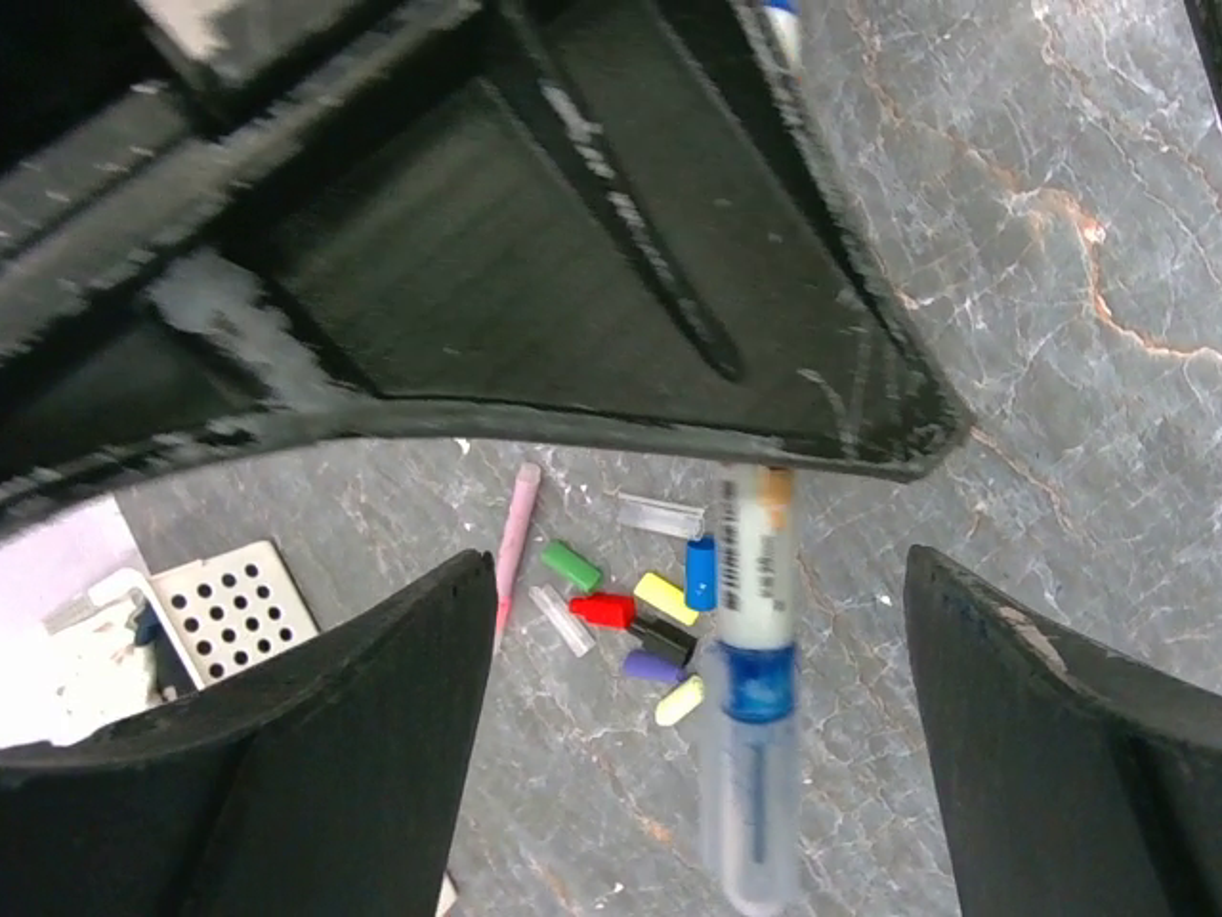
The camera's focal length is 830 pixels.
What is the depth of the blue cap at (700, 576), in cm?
38.6
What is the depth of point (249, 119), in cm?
6.8
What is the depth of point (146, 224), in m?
0.066
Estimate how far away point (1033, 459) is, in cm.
30.5
